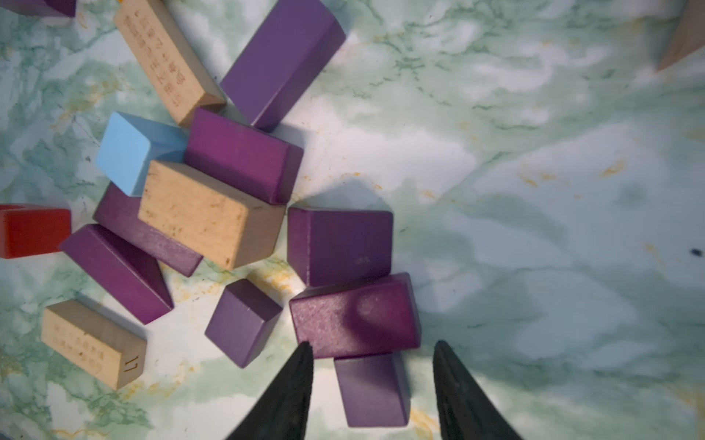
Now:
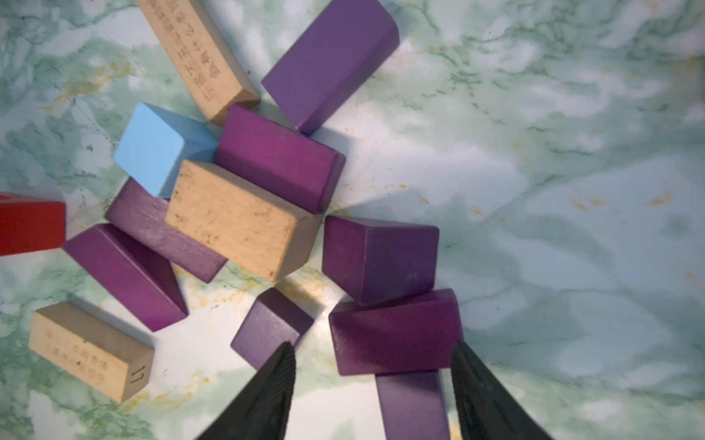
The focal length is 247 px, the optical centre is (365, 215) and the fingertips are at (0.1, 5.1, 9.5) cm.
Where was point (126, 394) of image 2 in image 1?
[120, 382]
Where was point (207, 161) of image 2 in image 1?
[176, 162]
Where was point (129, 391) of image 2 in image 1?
[123, 379]
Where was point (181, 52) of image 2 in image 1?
[152, 64]
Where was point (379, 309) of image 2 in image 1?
[333, 293]
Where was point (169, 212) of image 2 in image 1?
[141, 209]
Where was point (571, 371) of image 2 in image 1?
[531, 353]
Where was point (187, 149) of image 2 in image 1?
[155, 151]
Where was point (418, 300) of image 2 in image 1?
[371, 283]
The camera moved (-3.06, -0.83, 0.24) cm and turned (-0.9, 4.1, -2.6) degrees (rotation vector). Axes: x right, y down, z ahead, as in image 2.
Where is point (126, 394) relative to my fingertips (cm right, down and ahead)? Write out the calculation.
Same point in image 1: (120, 382)
Lens distortion: small
With the camera's turn undone = (120, 382) rotated by (0.9, -4.1, 2.6) degrees = (77, 377)
Disparity in x = 77 - 126 = -49 px
Pixels from centre = 77 - 365 = -288 px
Depth = (focal length * move right - pixels from centre * move ahead) / disparity = (247 * (-3.06) - (-288) * 0.24) / (-49) = (-755.82 - (-69.12)) / (-49) = -686.7 / (-49) = 14.0 cm
Right of the camera ~ -13.7 cm
Down from the camera ~ 9.5 cm
From the fingertips = (right, down, depth) - fingertips = (-13.7, 9.5, 14.0) - (0.1, 5.1, 9.5) = (-13.8, 4.4, 4.5) cm
Between the fingers? no
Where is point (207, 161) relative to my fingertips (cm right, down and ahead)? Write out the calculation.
Same point in image 1: (176, 162)
Lens distortion: small
With the camera's turn undone = (176, 162) rotated by (0.9, -4.1, 2.6) degrees = (148, 145)
Disparity in x = 148 - 207 = -59 px
Pixels from centre = 148 - 365 = -217 px
Depth = (focal length * move right - pixels from centre * move ahead) / disparity = (247 * (-3.06) - (-217) * 0.24) / (-59) = (-755.82 - (-52.08)) / (-59) = -703.74 / (-59) = 11.9 cm
Right of the camera ~ -7.7 cm
Down from the camera ~ -2.4 cm
From the fingertips = (right, down, depth) - fingertips = (-7.7, -2.4, 11.9) - (0.1, 5.1, 9.5) = (-7.8, -7.5, 2.4) cm
Between the fingers? no
